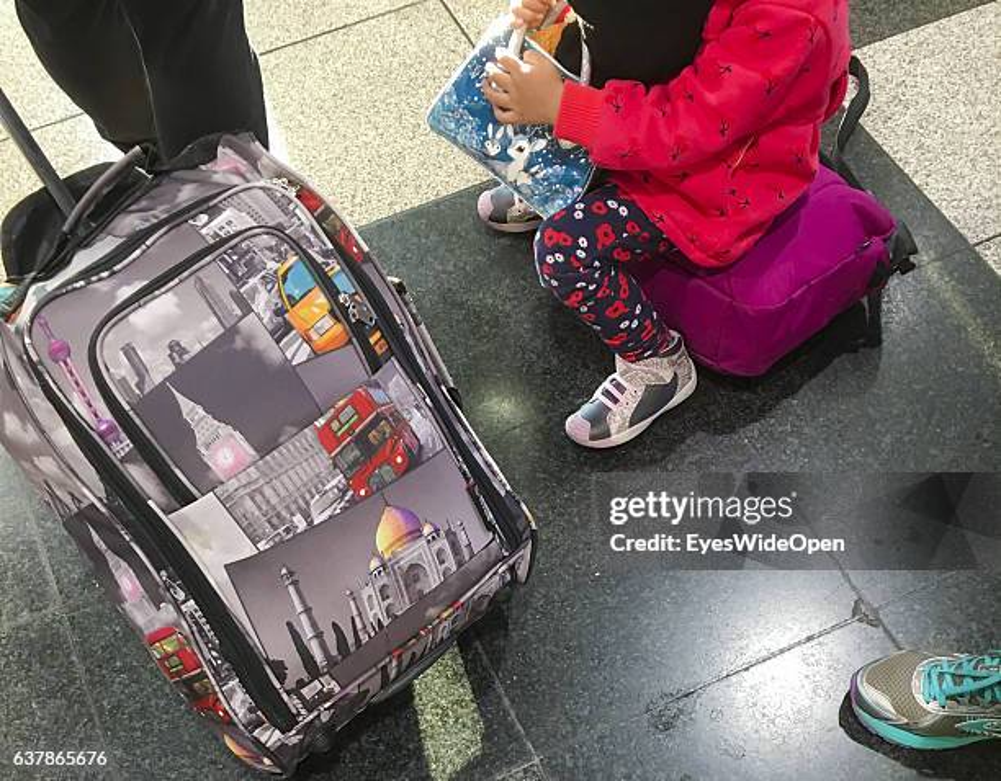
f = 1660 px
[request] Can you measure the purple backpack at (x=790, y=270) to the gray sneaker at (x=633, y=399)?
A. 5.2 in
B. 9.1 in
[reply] B.
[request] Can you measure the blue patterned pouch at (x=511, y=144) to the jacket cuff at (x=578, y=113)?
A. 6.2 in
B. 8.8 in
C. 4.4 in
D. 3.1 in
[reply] C.
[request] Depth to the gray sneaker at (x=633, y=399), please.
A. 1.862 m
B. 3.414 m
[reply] A.
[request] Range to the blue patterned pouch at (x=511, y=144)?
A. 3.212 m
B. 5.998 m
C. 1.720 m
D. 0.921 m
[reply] C.
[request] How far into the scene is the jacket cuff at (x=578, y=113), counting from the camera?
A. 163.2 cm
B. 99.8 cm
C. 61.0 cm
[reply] A.
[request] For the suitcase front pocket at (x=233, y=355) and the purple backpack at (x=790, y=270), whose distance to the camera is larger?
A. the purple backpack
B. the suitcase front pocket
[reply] A.
